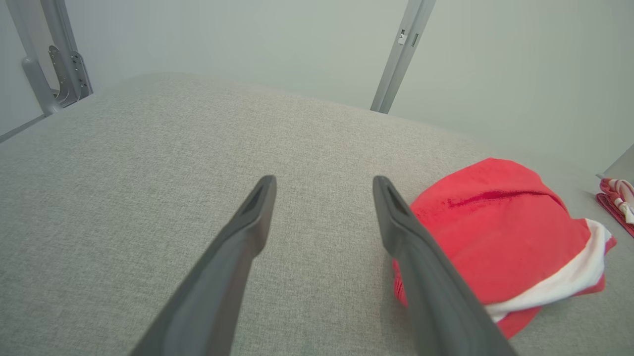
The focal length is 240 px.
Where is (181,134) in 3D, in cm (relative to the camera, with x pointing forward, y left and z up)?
(29.5, 16.8, 4.3)

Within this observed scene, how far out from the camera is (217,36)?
709 millimetres

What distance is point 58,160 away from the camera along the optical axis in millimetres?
232

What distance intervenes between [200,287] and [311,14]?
75.9 cm

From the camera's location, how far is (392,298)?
0.20 m

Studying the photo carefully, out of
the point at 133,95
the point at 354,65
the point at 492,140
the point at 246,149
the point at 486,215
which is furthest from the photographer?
the point at 492,140

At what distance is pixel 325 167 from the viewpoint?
0.981 feet

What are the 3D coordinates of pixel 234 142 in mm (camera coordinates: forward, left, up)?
(301, 104, 34)

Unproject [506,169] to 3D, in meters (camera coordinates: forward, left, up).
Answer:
(0.262, -0.210, 0.000)

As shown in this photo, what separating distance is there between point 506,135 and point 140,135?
106.3cm

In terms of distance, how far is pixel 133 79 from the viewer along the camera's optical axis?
425 millimetres

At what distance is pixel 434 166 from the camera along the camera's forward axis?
1.146 feet

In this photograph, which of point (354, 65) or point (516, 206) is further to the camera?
point (354, 65)

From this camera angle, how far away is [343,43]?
703 millimetres

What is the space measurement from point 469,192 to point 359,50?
609 mm

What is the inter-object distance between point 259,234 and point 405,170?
0.28 metres

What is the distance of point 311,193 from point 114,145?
0.23 metres

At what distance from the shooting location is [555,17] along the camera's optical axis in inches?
24.59

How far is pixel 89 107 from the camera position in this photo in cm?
32.2

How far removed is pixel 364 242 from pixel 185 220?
164 mm

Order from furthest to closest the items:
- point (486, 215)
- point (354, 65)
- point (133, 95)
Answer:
1. point (354, 65)
2. point (133, 95)
3. point (486, 215)

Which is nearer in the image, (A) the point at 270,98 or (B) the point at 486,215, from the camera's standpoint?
(B) the point at 486,215

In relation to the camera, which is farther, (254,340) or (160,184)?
(160,184)
